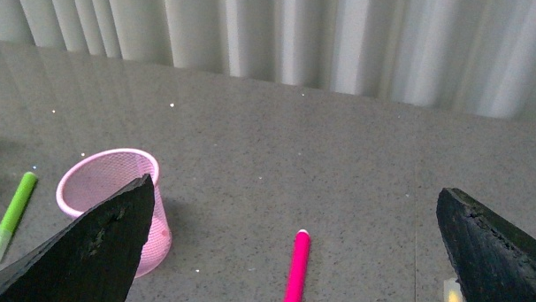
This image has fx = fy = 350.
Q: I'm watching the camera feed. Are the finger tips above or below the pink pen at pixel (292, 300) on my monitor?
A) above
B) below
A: A)
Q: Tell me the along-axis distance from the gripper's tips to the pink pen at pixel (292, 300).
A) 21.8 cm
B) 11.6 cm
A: B)
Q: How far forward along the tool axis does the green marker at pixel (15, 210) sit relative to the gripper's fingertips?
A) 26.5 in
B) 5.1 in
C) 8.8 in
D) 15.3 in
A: C)
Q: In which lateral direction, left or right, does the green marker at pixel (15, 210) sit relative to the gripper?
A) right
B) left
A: B)
